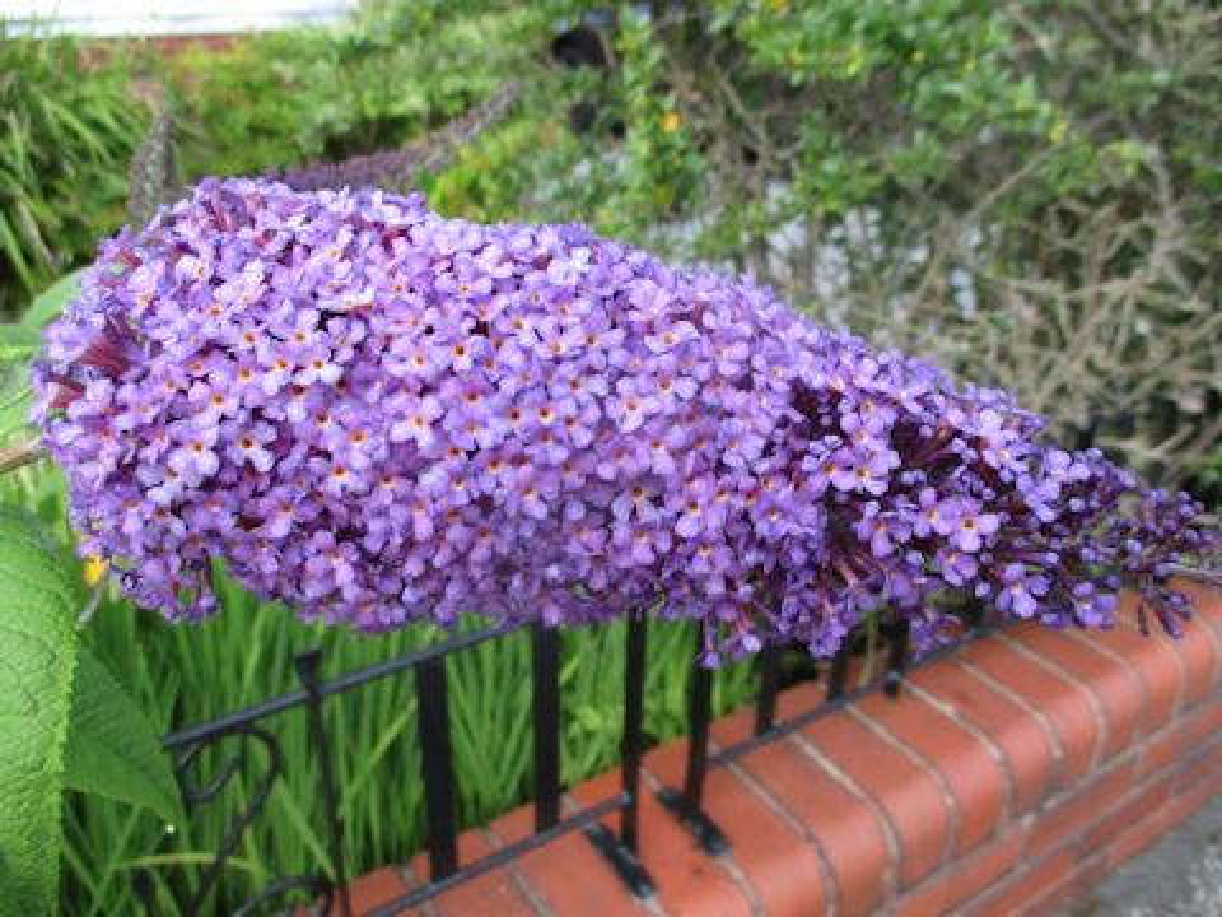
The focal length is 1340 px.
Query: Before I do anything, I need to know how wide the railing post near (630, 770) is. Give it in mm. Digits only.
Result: 16
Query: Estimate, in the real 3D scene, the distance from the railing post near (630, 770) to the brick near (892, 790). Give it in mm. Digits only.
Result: 244
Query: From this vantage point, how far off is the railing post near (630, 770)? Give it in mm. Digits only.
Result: 1060
